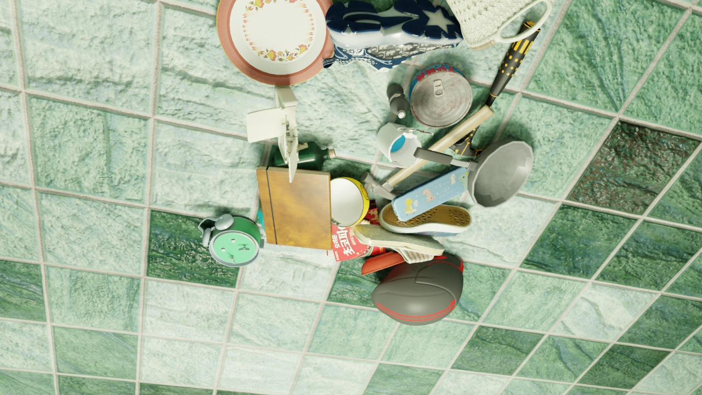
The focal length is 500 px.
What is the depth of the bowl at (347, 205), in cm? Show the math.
Edges: (349, 177), (349, 226)
Real span across the line of sight: about 11.6 cm
Span in the image = 226 - 177 = 49 px
Distance from the camera = focal length * real span / span in the image = 500 * 11.6 / 49 = 118.4 cm
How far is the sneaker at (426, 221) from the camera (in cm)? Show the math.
Edges: (378, 219), (471, 221)
Real span across the line of sight: about 23.2 cm
Span in the image = sqrt((471 - 378)^2 + (221 - 219)^2) = 93 px
Distance from the camera = focal length * real span / span in the image = 500 * 23.2 / 93 = 124.7 cm
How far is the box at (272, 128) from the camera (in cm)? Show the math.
Edges: (286, 86), (289, 181)
Real span across the line of sight: about 19.2 cm
Span in the image = sqrt((289 - 286)^2 + (181 - 86)^2) = 95 px
Distance from the camera = focal length * real span / span in the image = 500 * 19.2 / 95 = 101.1 cm
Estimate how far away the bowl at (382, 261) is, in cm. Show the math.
Edges: (361, 270), (402, 257)
Real span across the line of sight: about 11.5 cm
Span in the image = sqrt((402 - 361)^2 + (270 - 257)^2) = 43 px
Distance from the camera = focal length * real span / span in the image = 500 * 11.5 / 43 = 133.7 cm
